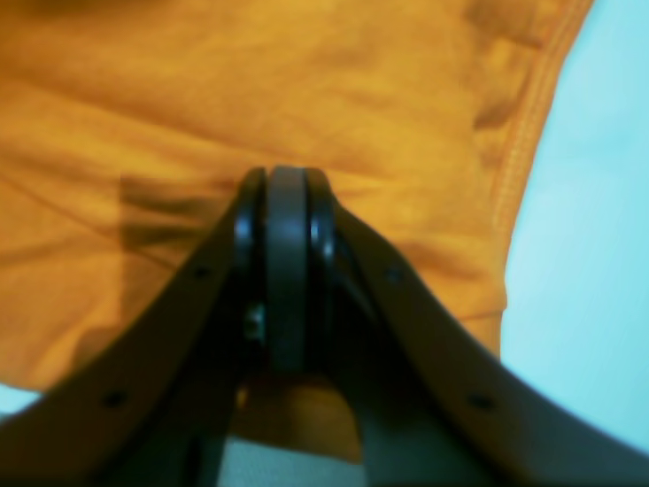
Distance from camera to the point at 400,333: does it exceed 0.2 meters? No
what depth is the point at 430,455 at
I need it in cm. ~6.4 centimeters
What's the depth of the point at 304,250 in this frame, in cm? ~9.1 centimeters
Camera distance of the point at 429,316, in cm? ~7.5 centimeters
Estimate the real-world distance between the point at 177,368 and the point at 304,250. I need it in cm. ~3.6 centimeters
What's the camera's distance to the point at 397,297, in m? ~0.079 meters
